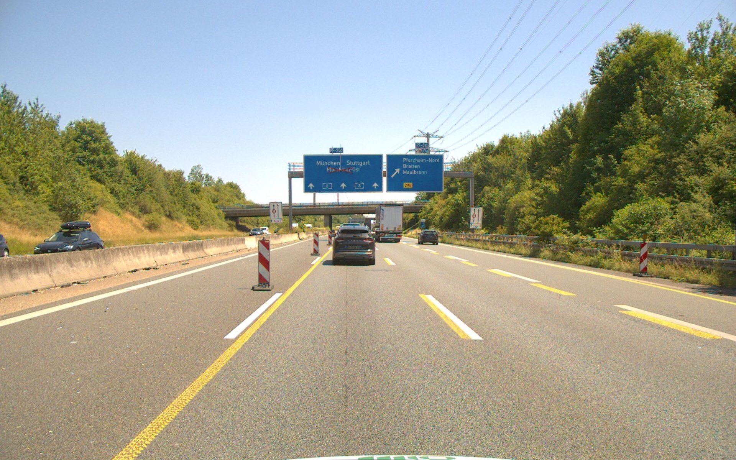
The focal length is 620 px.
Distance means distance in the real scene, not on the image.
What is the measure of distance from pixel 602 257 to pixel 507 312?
17.6 m

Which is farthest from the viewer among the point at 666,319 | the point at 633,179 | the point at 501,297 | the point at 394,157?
the point at 394,157

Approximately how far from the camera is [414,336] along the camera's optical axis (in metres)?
8.85

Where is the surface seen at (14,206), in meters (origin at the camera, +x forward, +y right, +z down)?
(58.06, -33.71, -1.77)

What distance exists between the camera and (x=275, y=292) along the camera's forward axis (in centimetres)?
1506

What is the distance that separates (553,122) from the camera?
68.2 metres

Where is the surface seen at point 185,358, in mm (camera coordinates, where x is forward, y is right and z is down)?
(7177, -2187, 1467)

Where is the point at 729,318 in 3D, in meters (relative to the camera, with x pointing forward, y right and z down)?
(11.14, 6.39, 1.58)

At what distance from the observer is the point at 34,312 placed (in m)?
10.8

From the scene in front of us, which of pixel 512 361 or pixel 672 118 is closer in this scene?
pixel 512 361

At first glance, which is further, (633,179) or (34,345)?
(633,179)

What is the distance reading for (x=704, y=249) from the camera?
2130 cm

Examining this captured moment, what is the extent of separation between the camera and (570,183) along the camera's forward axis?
147 feet

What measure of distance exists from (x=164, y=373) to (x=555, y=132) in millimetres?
62107

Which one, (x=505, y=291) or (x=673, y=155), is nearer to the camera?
(x=505, y=291)

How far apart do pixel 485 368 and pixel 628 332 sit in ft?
12.3

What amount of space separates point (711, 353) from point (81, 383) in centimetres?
739

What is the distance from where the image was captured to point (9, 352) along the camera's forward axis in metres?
7.44

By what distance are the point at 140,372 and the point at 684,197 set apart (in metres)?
26.9

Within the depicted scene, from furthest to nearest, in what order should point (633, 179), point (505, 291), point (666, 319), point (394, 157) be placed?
point (394, 157) > point (633, 179) > point (505, 291) > point (666, 319)

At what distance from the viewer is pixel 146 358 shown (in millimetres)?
7191

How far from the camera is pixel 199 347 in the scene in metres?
7.82

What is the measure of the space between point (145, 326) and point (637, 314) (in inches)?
342
